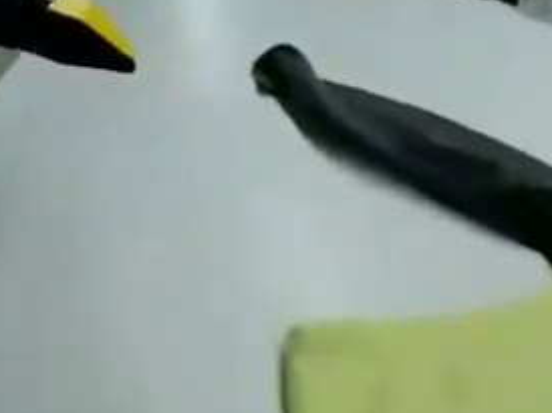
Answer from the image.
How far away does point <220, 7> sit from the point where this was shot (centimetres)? 60.4 cm
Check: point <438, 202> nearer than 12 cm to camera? no
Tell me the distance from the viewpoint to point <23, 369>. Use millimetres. 136 mm
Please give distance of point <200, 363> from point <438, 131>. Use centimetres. 22.1 cm
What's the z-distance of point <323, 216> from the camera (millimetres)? 209 mm
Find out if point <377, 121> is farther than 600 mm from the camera no
